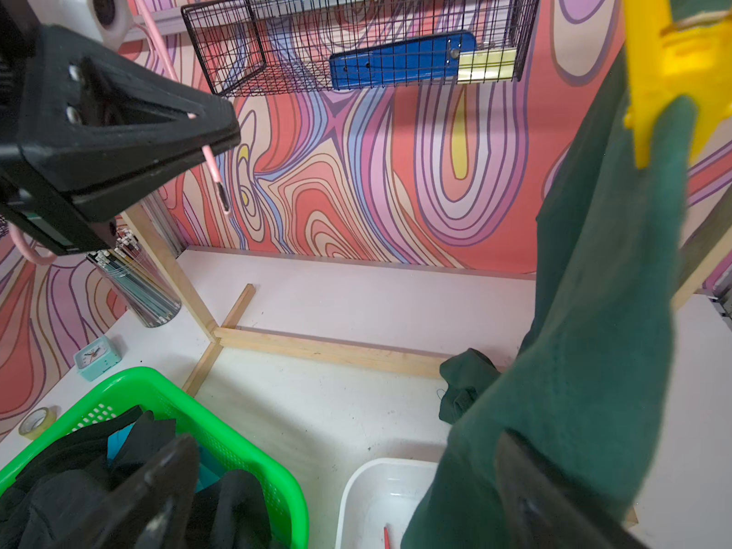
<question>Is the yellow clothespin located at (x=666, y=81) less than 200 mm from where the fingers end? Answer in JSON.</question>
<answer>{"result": true}</answer>
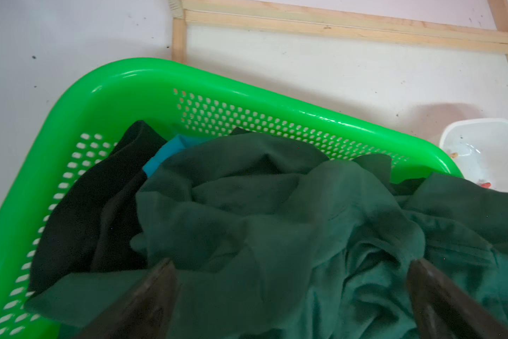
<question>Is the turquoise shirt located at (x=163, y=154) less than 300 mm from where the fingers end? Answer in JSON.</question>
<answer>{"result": true}</answer>
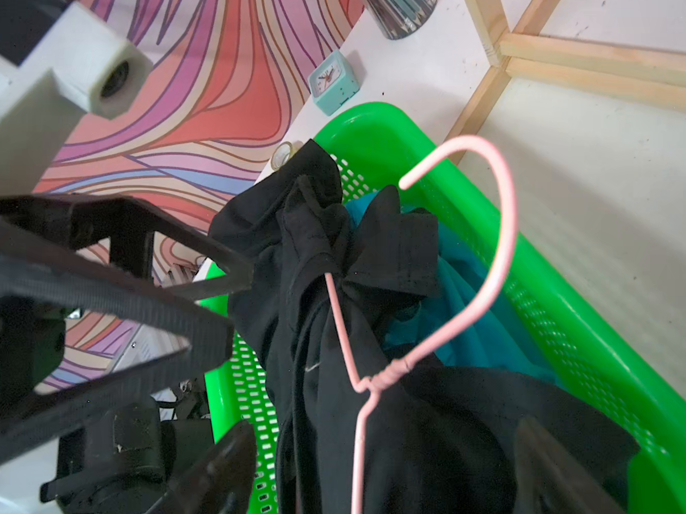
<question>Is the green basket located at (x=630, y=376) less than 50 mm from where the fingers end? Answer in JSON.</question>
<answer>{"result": false}</answer>
